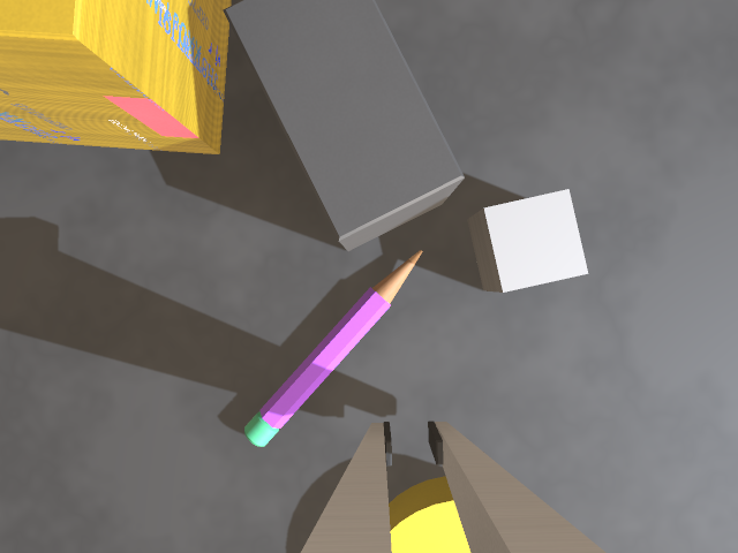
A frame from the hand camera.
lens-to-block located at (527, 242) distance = 146mm
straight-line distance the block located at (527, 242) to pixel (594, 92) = 70mm
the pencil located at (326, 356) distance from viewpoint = 164mm
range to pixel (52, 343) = 175mm
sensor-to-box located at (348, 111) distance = 127mm
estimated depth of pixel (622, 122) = 172mm
